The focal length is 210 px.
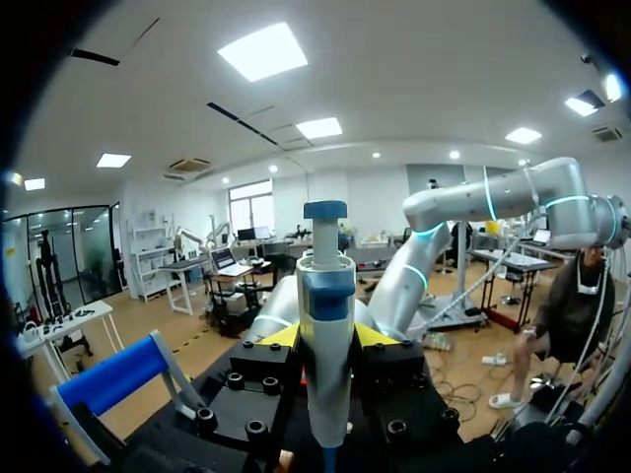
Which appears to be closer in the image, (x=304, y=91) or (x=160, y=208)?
(x=304, y=91)

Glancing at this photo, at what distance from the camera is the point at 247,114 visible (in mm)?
2097

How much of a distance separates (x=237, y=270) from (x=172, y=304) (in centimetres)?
185.4

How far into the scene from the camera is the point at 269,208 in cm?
575.8

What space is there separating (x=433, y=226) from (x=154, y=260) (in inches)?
192.35

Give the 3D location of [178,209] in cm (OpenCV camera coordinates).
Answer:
(-370.2, -94.3, 427.9)

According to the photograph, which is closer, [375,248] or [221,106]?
[221,106]

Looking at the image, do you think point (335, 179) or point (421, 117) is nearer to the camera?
point (421, 117)

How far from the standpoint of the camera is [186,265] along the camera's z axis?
106.34 inches

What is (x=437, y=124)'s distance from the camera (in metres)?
2.582

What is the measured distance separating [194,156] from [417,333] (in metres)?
4.120

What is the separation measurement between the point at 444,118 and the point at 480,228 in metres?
3.262

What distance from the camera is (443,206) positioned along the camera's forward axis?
1.402ft

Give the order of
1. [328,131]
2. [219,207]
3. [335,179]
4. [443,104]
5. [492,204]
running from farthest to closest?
[219,207] > [335,179] > [328,131] > [443,104] > [492,204]

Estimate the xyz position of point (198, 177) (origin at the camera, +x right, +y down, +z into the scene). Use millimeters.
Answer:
(-2967, -1610, 4049)

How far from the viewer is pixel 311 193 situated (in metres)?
5.393

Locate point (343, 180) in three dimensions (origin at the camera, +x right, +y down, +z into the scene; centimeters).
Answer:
(45.6, -169.1, 517.9)

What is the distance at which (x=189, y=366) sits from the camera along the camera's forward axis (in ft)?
4.711

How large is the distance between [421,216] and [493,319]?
7.505 feet

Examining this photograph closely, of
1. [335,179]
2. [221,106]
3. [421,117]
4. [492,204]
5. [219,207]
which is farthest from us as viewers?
[219,207]

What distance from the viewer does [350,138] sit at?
11.123 ft

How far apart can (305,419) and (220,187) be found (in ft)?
21.125

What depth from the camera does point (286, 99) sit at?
191.9cm
